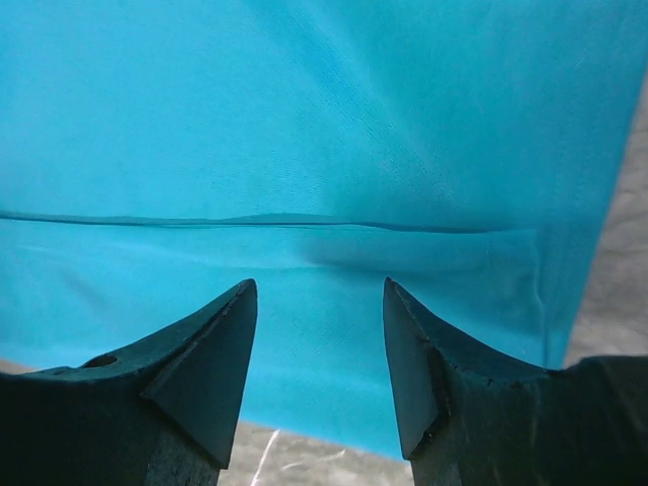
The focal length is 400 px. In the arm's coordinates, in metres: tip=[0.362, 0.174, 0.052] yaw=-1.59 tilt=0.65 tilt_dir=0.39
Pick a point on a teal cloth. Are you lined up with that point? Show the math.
Teal cloth: pixel (430, 146)
Spot straight below the gripper: (344, 260)
Error right in the picture ~ 0.035 m
Error up in the picture ~ 0.052 m
Picture right, in the arm's axes = (cos(yaw), sin(yaw)) = (cos(-1.59), sin(-1.59)) = (-0.019, -1.000)
Picture up, in the arm's axes = (-sin(yaw), cos(yaw)) = (1.000, -0.019)
Move = error right * picture right + error up * picture up = 0.035 * (-0.019, -1.000) + 0.052 * (1.000, -0.019) = (0.051, -0.036) m
New position = tip + move = (0.362, 0.174) + (0.051, -0.036) = (0.413, 0.138) m
Length of the move = sqrt(0.051**2 + (-0.036)**2) = 0.062 m
Lined up (within 0.02 m)? 0.062 >= 0.02, so no
